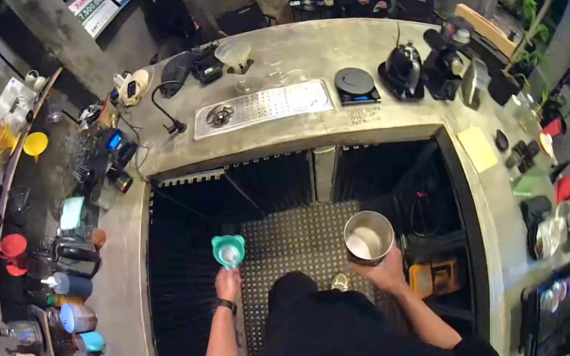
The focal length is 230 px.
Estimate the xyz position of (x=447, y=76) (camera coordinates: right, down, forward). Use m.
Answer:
(0.603, -0.399, 0.658)

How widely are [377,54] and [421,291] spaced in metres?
1.195

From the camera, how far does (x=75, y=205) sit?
27.79 inches

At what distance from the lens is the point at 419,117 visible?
0.719m

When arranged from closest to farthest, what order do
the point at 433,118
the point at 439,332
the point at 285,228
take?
the point at 439,332, the point at 433,118, the point at 285,228

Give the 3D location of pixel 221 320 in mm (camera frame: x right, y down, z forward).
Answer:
(-153, 340, 472)

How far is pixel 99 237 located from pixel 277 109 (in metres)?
0.867

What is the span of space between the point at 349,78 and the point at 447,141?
43.2 centimetres

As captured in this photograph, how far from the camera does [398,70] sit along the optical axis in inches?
28.26

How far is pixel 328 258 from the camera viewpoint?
1.394 meters

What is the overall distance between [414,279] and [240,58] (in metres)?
1.327

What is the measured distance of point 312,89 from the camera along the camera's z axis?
0.826 m

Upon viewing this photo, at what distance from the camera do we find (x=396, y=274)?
38.9cm

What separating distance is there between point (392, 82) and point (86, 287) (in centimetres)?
147.7

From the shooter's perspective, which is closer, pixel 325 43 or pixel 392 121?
pixel 392 121

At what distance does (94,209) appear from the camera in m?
0.813

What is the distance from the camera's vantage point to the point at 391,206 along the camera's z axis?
141.3cm

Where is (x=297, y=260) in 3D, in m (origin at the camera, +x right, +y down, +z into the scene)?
(0.079, 0.515, 1.404)

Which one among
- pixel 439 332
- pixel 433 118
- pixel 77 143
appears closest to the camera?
pixel 439 332

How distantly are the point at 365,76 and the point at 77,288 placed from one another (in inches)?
56.93

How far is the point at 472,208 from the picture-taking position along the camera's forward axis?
0.595 metres

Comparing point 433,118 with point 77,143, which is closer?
point 433,118

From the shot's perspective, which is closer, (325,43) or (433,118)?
(433,118)
